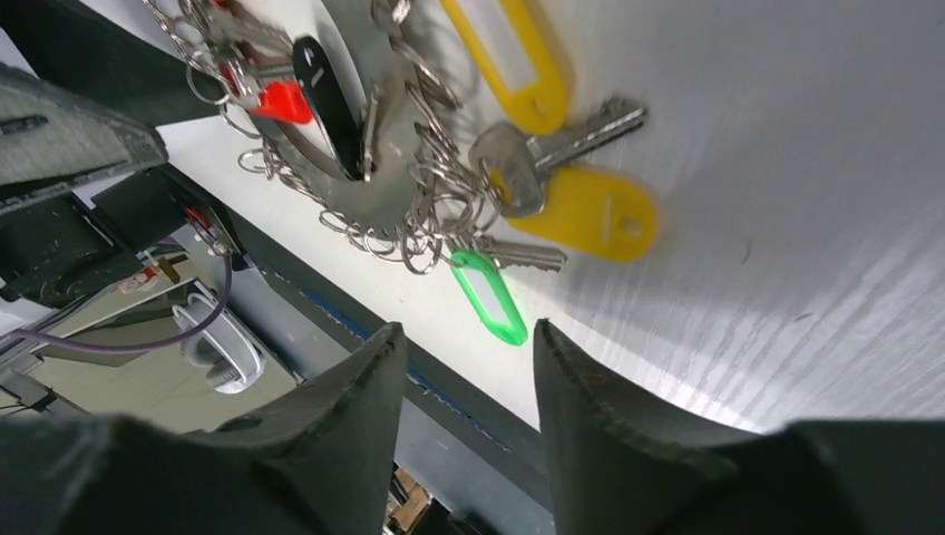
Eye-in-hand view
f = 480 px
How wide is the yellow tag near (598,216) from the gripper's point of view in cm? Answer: ~3.0 centimeters.
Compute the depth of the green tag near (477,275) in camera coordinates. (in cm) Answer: ~17.7 centimeters.
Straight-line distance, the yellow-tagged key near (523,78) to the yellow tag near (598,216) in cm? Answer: ~3.8 centimeters.
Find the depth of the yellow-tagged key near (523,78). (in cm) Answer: ~10.8 centimeters.
